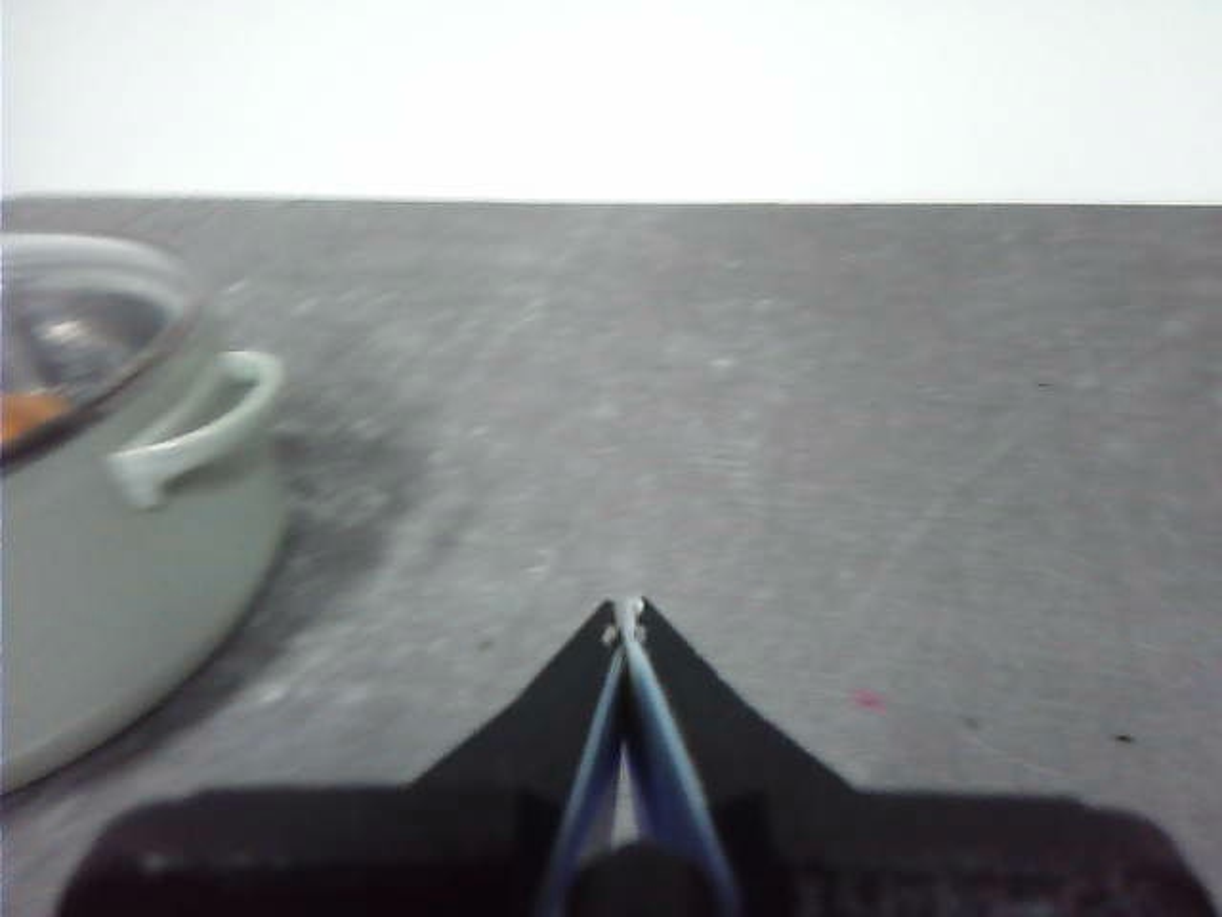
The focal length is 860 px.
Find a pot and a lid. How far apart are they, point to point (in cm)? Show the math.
Pot: at (142, 482), depth ≈ 29.7 cm
Lid: at (96, 306), depth ≈ 40.8 cm
Offset in the image plane ≈ 11.5 cm
Depth offset = 40.8 − 29.7 = 11.1 cm
Distance = √(offset in the image plane² + depth offset²) = √(11.5² + 11.1²) = 16.0 cm
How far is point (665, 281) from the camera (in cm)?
64.7
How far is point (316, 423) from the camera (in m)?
0.525
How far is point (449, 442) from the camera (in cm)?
49.8
